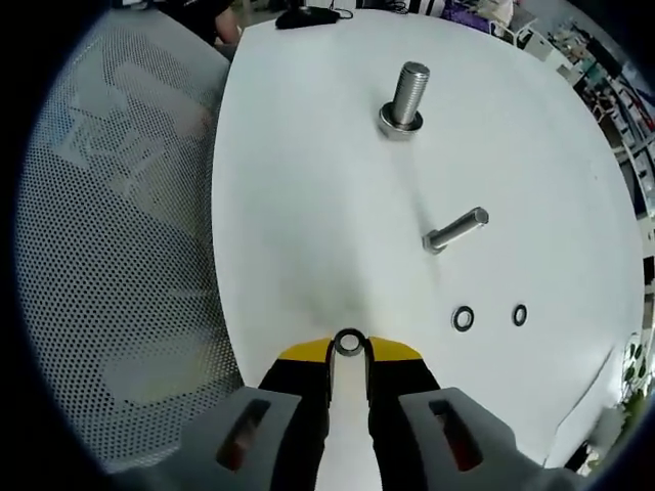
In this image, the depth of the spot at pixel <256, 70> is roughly 191 mm.
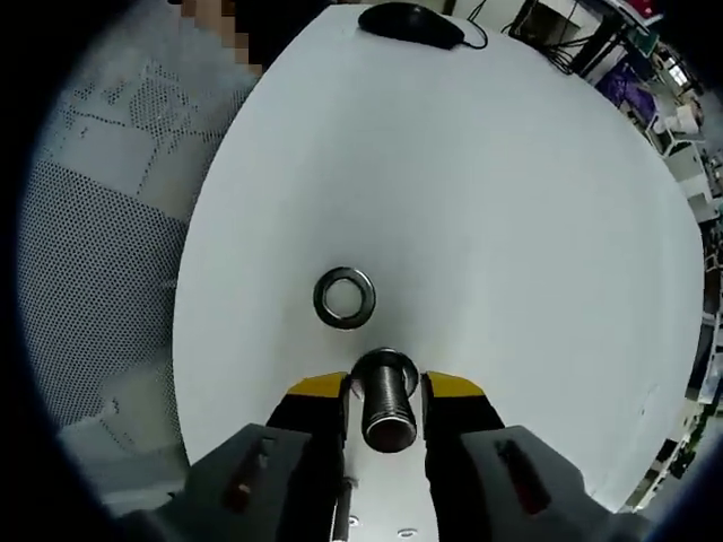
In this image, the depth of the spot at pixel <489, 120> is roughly 152 mm.
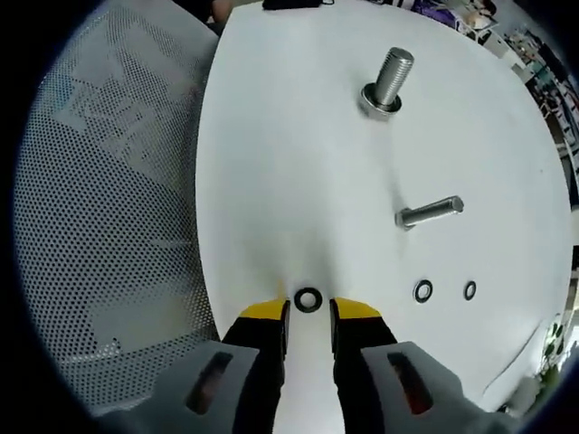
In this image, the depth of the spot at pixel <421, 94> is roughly 153 mm.
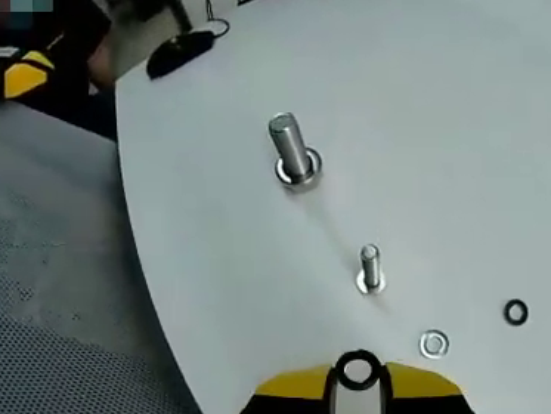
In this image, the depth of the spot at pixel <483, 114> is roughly 241 mm.
